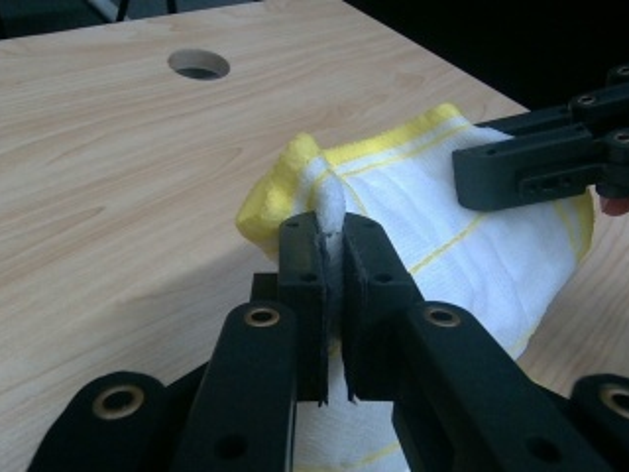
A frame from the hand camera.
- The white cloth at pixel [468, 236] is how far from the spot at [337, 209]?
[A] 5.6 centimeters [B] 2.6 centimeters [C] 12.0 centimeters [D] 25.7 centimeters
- [A]
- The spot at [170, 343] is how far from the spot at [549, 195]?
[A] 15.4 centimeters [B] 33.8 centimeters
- [A]
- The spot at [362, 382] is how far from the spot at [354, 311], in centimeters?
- 1.3 centimeters
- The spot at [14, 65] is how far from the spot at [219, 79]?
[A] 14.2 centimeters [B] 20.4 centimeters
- [A]
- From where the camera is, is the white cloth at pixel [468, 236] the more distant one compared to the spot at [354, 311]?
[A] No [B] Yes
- [B]
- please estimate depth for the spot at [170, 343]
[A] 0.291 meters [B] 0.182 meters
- [B]
